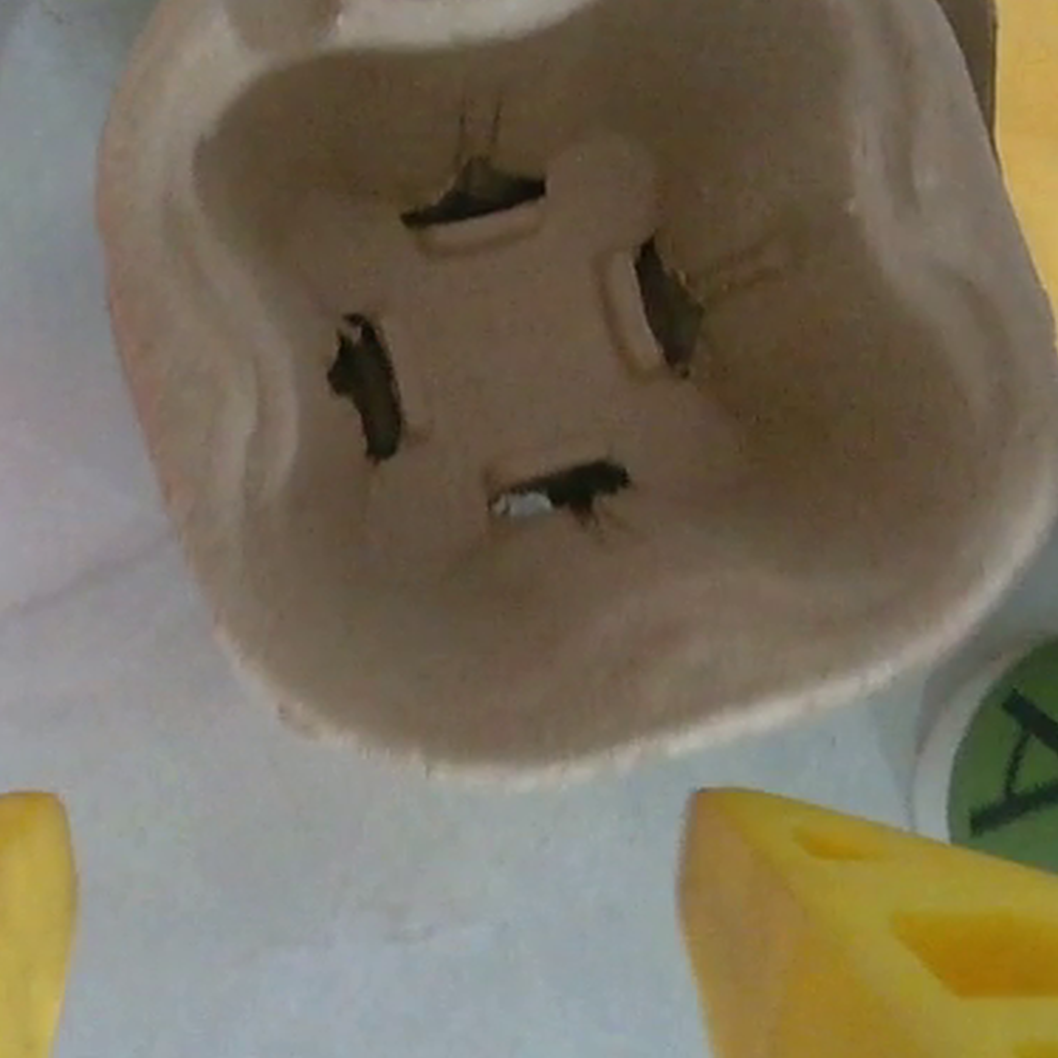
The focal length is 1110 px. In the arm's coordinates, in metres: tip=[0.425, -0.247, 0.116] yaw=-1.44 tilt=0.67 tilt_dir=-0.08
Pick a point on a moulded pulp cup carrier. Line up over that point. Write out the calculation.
Moulded pulp cup carrier: pixel (802, 574)
Going straight down, the gripper lands at: (282, 756)
Offset right in the picture ≈ 0.054 m
Offset up in the picture ≈ 0.025 m
Picture right, in the arm's axes = (cos(yaw), sin(yaw)) = (cos(-1.44), sin(-1.44)) = (0.130, -0.991)
Picture up, in the arm's axes = (-sin(yaw), cos(yaw)) = (0.991, 0.130)
Move = offset right × picture right + offset up × picture up = 0.054 × (0.130, -0.991) + 0.025 × (0.991, 0.130) = (0.032, -0.050) m
Goal = tip + move = (0.425, -0.247) + (0.032, -0.050) = (0.457, -0.297) m
Length of the move = √(0.032² + (-0.050)²) = 0.059 m
Lined up already (within 0.02 m)? 0.059 ≥ 0.02, so no
